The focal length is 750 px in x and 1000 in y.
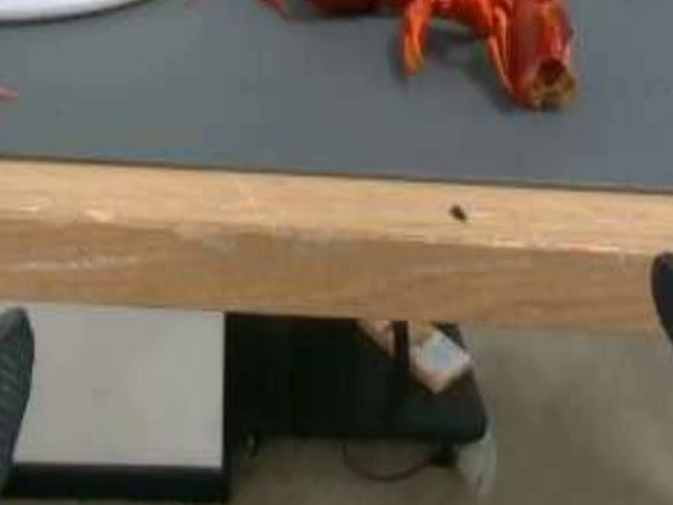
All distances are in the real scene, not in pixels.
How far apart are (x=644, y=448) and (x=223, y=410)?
2.506 feet

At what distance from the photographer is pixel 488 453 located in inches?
50.15

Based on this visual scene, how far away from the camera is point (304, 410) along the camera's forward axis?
125.5cm

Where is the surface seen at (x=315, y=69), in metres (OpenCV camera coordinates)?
(-0.008, -0.051, 0.280)

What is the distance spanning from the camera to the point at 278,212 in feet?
0.68

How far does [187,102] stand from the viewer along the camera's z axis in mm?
251

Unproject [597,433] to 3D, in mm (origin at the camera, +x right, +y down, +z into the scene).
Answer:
(467, 245, 1390)

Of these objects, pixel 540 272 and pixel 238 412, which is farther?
pixel 238 412

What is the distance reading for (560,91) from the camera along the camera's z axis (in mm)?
272

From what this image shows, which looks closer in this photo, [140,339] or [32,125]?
[32,125]

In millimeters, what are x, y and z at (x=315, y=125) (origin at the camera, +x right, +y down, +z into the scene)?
(-7, -32, 248)

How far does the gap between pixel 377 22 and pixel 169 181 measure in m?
0.14

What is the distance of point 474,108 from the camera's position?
0.884ft

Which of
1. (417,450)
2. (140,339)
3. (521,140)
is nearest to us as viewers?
(521,140)

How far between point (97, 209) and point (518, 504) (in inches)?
45.29

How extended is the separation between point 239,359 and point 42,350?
0.36 meters

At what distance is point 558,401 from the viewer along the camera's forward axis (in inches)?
56.68

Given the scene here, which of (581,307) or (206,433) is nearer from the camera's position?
(581,307)

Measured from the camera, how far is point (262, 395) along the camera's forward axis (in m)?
1.26

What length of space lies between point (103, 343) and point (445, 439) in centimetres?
57.0

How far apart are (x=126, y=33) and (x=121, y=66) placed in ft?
0.10

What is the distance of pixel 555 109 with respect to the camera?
274 mm

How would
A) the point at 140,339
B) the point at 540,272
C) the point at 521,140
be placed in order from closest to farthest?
1. the point at 540,272
2. the point at 521,140
3. the point at 140,339
